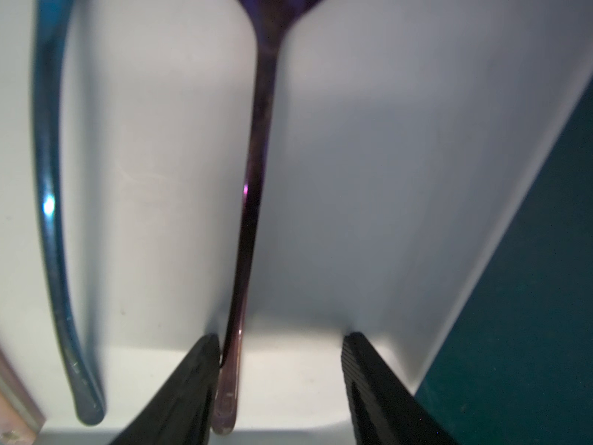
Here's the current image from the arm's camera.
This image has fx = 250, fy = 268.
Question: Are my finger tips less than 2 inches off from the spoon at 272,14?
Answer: No.

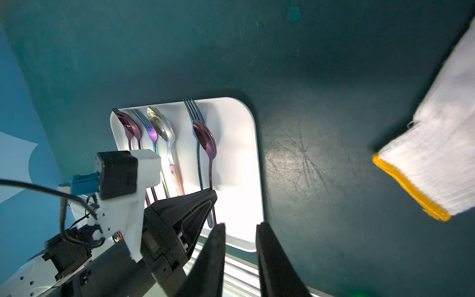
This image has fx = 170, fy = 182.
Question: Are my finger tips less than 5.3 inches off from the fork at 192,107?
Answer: No.

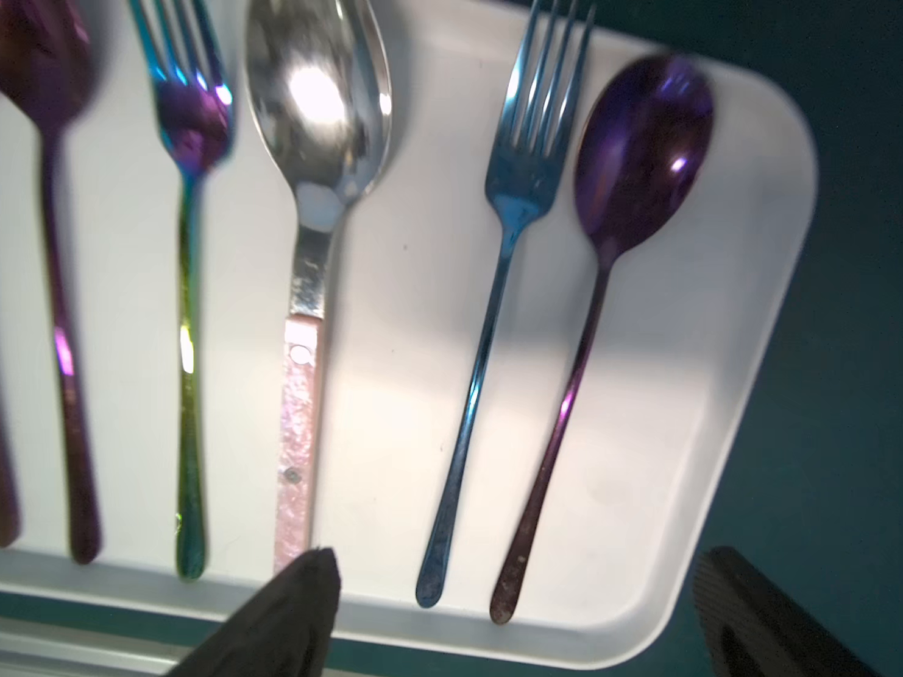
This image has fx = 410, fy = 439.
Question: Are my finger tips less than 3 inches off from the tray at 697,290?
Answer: No.

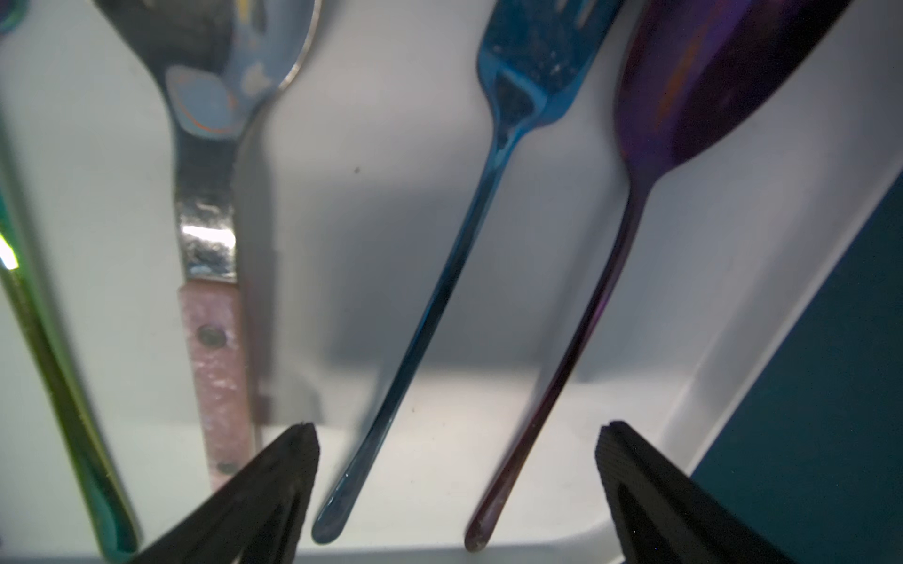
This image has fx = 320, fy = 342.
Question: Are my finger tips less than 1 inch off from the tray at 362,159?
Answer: No.

